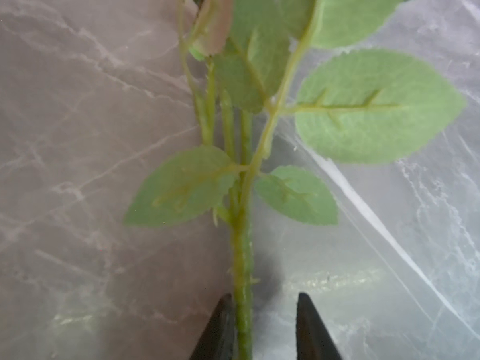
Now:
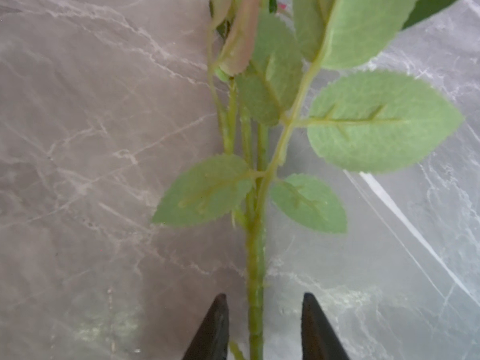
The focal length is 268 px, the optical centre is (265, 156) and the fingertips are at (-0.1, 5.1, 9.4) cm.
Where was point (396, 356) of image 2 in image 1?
out of view
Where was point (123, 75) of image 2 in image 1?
[62, 88]
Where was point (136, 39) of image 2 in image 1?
[77, 43]
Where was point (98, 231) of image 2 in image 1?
[35, 284]
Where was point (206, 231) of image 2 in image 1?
[172, 272]
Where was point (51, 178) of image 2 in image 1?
out of view
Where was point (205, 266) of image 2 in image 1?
[172, 314]
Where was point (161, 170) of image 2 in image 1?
[114, 205]
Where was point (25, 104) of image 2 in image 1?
out of view
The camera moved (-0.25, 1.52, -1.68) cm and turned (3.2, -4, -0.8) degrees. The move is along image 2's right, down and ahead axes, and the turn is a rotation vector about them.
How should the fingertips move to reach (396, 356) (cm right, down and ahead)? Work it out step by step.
Match in image 1: out of view, so can't triangulate
Estimated depth ≈ 12.5 cm
Right of the camera ≈ 6.1 cm
Down from the camera ≈ 8.8 cm
From the fingertips = (right, down, depth) − fingertips = (6.1, 8.8, 12.5) − (-0.1, 5.1, 9.4) = (6.2, 3.7, 3.1) cm
Between the fingers? no
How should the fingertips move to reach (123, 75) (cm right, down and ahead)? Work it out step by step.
Match in image 1: (62, 88)
Lens distortion: small
Corrected for the turn = (62, 88) rotated by (-3.2, 4, 0.8) degrees = (93, 104)
Shift in x = 93 − 123 = -30 px
Pixels from centre = 93 − 265 = -172 px
Depth = (focal length × move right − pixels from centre × move ahead) ÷ shift = (268 × (-0.25) − (-172) × (-1.68)) ÷ (-30) = (-67 − 288.96) ÷ (-30) = -355.96 ÷ (-30) = 11.9 cm
Right of the camera ≈ -6.3 cm
Down from the camera ≈ -3.4 cm
From the fingertips = (right, down, depth) − fingertips = (-6.3, -3.4, 11.9) − (-0.1, 5.1, 9.4) = (-6.2, -8.5, 2.5) cm
Between the fingers? no
